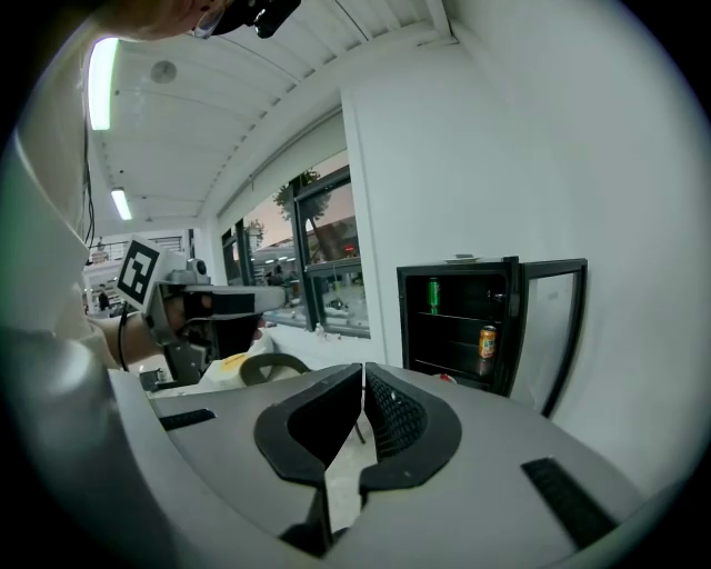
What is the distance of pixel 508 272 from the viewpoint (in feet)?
1.135

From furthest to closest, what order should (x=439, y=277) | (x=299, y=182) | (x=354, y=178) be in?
(x=299, y=182) > (x=354, y=178) > (x=439, y=277)

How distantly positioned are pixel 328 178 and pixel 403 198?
920mm

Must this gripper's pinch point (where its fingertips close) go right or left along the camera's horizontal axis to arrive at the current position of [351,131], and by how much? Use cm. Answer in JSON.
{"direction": "left", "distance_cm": 8.4}

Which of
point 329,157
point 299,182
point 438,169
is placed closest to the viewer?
point 438,169

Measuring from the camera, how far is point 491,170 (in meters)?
0.616

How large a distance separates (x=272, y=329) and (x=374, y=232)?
6.213 feet

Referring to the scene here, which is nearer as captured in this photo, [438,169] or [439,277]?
[439,277]

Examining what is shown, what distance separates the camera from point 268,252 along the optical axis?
217.8cm

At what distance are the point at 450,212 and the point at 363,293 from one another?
3.254 ft

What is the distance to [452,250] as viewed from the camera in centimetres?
80.5

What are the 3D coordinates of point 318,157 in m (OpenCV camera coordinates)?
(-0.448, -1.231, 1.378)

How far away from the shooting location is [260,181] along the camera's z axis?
1.893 m

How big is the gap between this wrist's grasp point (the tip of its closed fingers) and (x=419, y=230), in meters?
0.901

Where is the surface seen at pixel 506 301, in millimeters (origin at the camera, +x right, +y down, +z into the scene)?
(369, 47, 362)

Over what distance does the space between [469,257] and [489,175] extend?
0.552m

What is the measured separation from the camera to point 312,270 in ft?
5.581

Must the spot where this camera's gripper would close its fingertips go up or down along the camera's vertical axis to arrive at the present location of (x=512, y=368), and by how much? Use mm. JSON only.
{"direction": "down", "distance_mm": 165}

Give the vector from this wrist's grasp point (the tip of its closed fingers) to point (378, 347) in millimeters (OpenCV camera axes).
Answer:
(102, 383, 1003)

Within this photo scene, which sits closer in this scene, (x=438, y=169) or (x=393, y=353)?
(x=438, y=169)

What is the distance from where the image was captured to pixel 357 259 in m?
1.411

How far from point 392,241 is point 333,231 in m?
0.787

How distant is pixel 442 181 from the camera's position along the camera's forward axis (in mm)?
762

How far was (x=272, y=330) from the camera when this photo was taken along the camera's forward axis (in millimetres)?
2007

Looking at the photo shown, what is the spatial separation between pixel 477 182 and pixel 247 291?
0.998 metres

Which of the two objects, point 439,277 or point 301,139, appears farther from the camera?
point 301,139

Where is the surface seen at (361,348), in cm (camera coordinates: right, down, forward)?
(-2.3, 53.7, 134.4)
